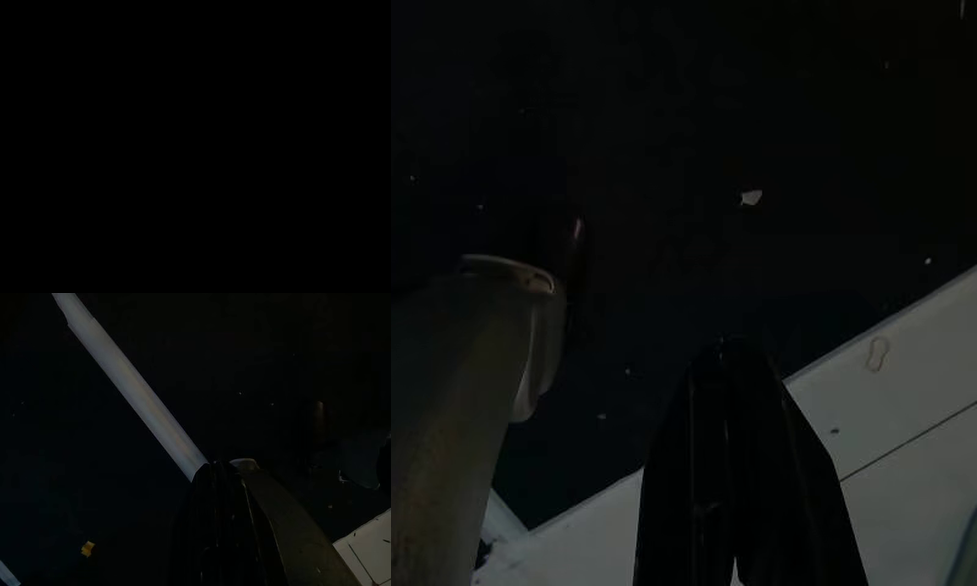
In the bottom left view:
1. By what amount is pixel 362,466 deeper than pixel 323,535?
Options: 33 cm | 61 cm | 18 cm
33 cm
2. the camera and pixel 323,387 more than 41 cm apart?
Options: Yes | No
Yes
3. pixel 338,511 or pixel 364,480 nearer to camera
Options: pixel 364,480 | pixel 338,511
pixel 364,480
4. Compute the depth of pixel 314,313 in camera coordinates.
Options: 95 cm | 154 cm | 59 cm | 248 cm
59 cm
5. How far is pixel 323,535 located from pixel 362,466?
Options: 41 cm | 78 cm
41 cm
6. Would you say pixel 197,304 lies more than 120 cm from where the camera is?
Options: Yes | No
No
